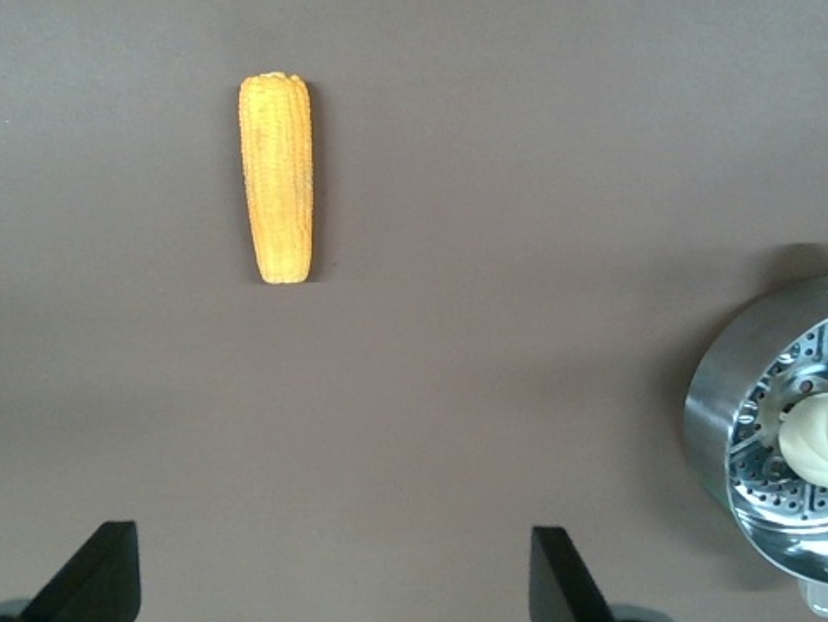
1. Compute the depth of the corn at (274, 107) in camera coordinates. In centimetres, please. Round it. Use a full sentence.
The corn at (274, 107) lies at roughly 47 centimetres from the camera.
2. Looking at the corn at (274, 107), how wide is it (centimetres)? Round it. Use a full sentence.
Width-wise, the corn at (274, 107) comes in at 5 centimetres.
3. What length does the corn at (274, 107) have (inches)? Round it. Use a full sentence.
The longest visible dimension of the corn at (274, 107) is 6 inches.
